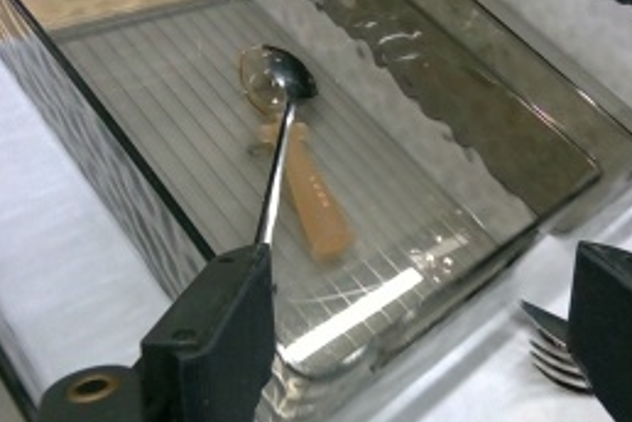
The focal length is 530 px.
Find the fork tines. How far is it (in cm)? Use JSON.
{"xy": [549, 347], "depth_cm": 25.0}
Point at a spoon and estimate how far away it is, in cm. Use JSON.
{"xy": [280, 133], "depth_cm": 27.2}
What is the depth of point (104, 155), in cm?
19.3
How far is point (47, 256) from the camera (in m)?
0.22
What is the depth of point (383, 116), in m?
0.30
